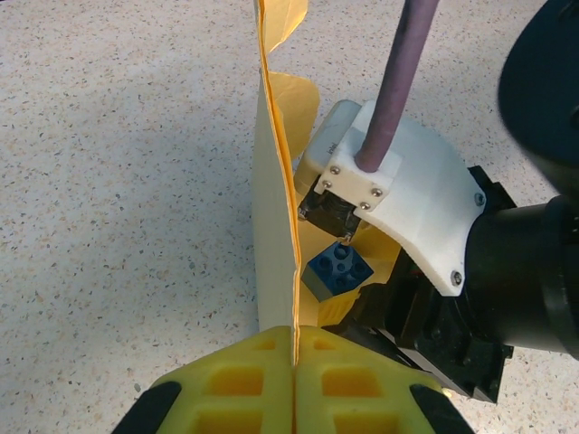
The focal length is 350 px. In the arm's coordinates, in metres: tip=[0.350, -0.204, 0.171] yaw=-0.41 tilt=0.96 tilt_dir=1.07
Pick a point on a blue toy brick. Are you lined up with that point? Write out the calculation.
Blue toy brick: at (338, 270)
Spot straight below the gripper: (265, 376)
Offset right in the picture ≈ 0.042 m
Offset up in the picture ≈ 0.060 m
Picture right, in the arm's axes = (cos(yaw), sin(yaw)) = (cos(-0.41), sin(-0.41)) = (0.917, -0.399)
Picture up, in the arm's axes = (-sin(yaw), cos(yaw)) = (0.399, 0.917)
Move = offset right × picture right + offset up × picture up = 0.042 × (0.917, -0.399) + 0.060 × (0.399, 0.917) = (0.062, 0.038) m
Target = tip + move = (0.350, -0.204) + (0.062, 0.038) = (0.412, -0.166) m
Distance to move = √(0.062² + 0.038²) = 0.073 m
Lined up (within 0.02 m)? 0.073 ≥ 0.02, so no
